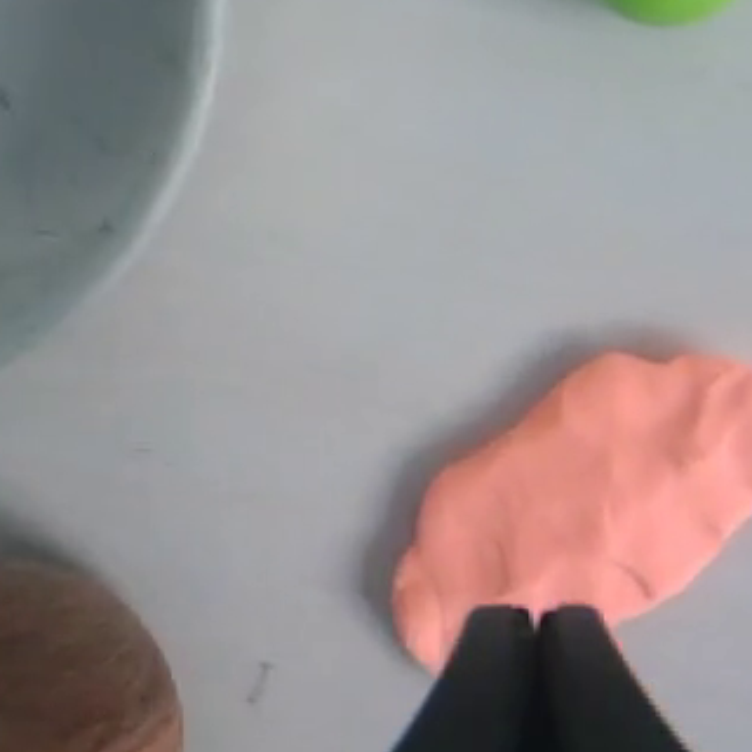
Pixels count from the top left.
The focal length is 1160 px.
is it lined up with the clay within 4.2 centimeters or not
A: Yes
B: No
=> A
